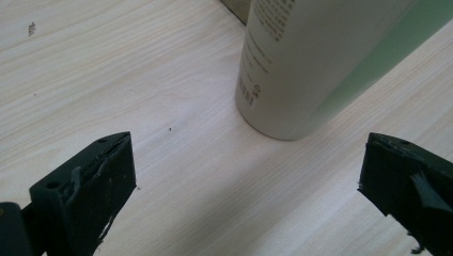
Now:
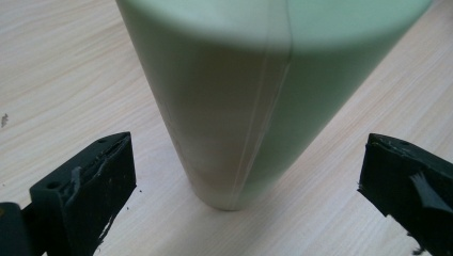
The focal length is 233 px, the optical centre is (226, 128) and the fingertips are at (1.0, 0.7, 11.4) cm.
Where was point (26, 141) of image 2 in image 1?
[56, 52]
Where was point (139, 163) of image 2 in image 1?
[181, 85]
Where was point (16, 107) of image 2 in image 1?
[44, 16]
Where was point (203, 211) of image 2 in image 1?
[253, 139]
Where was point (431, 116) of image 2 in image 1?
out of view
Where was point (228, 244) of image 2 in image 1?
[280, 174]
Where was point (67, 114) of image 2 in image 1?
[101, 29]
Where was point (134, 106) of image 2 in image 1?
[175, 26]
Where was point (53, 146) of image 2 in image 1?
[87, 60]
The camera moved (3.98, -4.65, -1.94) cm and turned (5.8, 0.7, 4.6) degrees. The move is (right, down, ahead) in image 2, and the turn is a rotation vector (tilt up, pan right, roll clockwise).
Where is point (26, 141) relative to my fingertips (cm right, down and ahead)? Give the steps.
In image 1: (56, 52)
Lens distortion: small
Without the rotation = (56, 52) rotated by (-5.8, -0.7, -4.6) degrees = (51, 90)
Shift in y = 90 - 141 = -51 px
Pixels from centre = 90 - 128 = -38 px
Depth = (focal length · move down - pixels from centre · move ahead) / shift = (233 · (-4.65) - (-38) · (-1.94)) / (-51) = (-1083.45 - 73.72) / (-51) = -1157.17 / (-51) = 22.7 cm
Right of the camera ≈ -19.8 cm
Down from the camera ≈ 1.3 cm
Offset = (right, down, depth) - fingertips = (-19.8, 1.3, 22.7) - (1.0, 0.7, 11.4) = (-20.8, 0.6, 11.3) cm
Is that point where the fingertips would close? no
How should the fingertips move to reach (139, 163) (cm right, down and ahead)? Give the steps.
In image 1: (181, 85)
Lens distortion: small
Without the rotation = (181, 85) rotated by (-5.8, -0.7, -4.6) degrees = (176, 113)
Shift in y = 113 - 163 = -50 px
Pixels from centre = 113 - 128 = -15 px
Depth = (focal length · move down - pixels from centre · move ahead) / shift = (233 · (-4.65) - (-15) · (-1.94)) / (-50) = (-1083.45 - 29.1) / (-50) = -1112.55 / (-50) = 22.3 cm
Right of the camera = (x - centre x) · depth / focal length = (139 - 226) · 22.3 / 233 = -8.3 cm
Down from the camera = (y - centre y) · depth / focal length = (163 - 128) · 22.3 / 233 = 3.3 cm
Offset = (right, down, depth) - fingertips = (-8.3, 3.3, 22.3) - (1.0, 0.7, 11.4) = (-9.3, 2.6, 10.9) cm
Is that point where the fingertips would close? no
